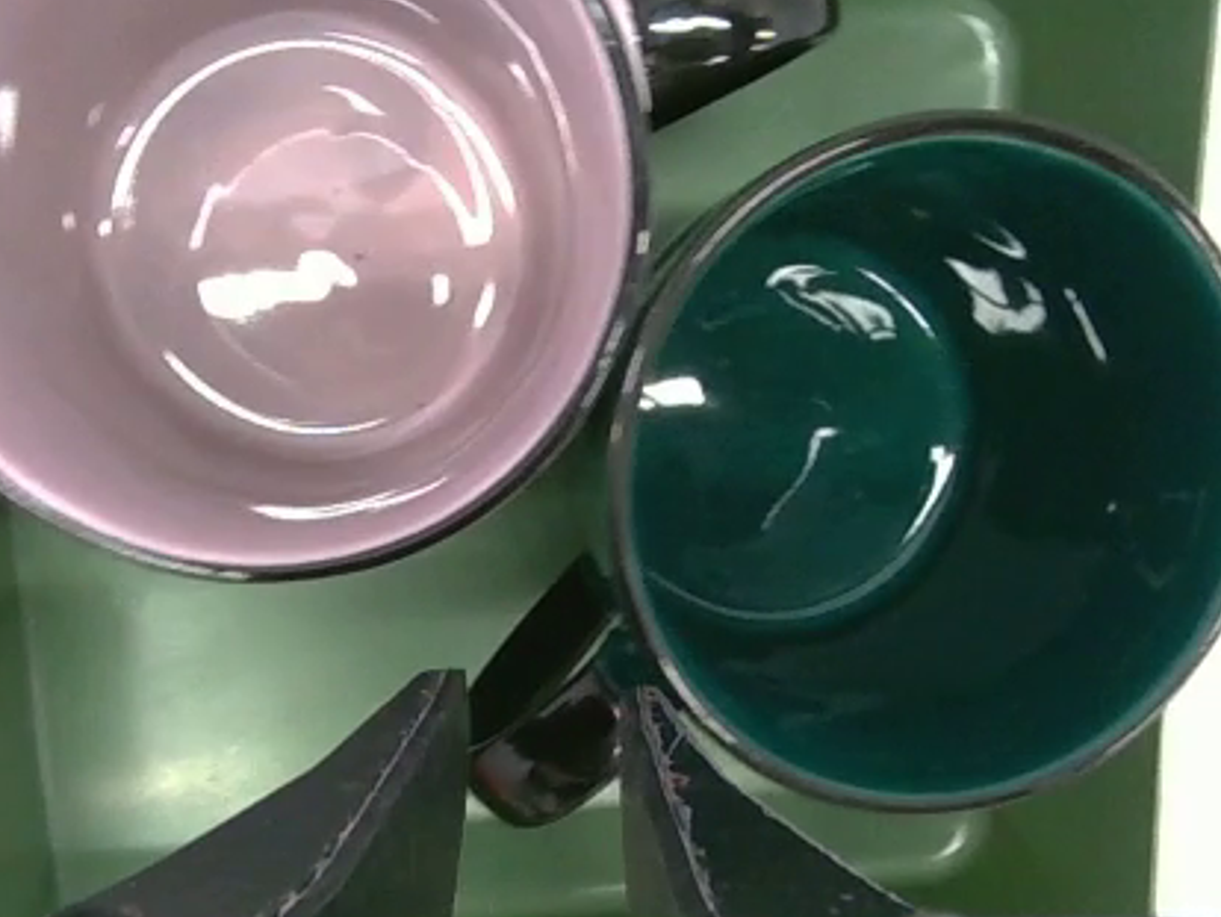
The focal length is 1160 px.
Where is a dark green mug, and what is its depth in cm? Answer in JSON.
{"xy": [942, 449], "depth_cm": 21.0}
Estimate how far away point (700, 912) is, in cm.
7.7
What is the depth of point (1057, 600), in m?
0.18
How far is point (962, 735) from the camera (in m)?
0.17
